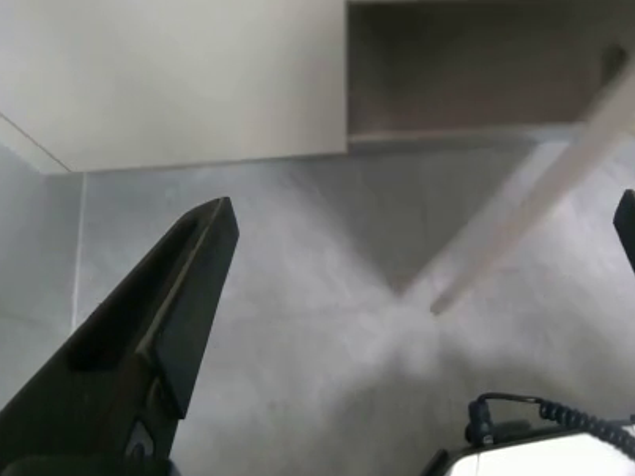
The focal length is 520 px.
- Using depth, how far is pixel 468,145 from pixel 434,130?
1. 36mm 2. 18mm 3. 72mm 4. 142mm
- 4. 142mm
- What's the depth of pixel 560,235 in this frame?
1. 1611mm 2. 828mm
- 2. 828mm
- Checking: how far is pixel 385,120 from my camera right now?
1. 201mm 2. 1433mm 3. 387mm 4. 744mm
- 4. 744mm
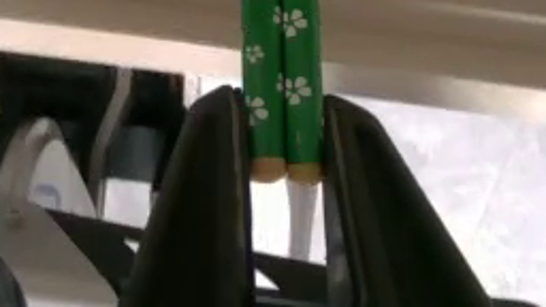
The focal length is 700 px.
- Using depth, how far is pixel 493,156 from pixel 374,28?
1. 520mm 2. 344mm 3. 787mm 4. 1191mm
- 3. 787mm
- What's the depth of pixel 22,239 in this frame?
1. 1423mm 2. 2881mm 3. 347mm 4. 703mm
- 3. 347mm
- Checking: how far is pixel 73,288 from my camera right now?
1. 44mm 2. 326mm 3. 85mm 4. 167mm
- 2. 326mm
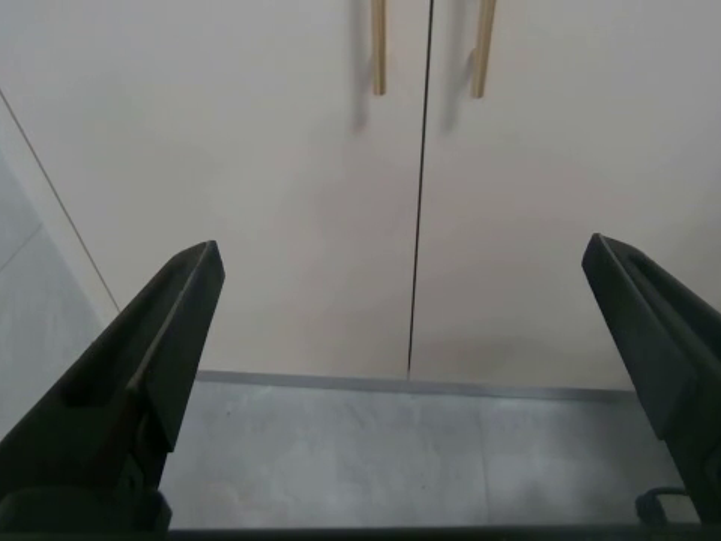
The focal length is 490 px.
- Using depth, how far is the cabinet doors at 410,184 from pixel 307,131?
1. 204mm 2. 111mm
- 2. 111mm
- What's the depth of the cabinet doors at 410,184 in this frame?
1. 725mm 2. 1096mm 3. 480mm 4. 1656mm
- 3. 480mm
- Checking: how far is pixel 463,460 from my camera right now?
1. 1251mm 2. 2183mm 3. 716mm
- 3. 716mm
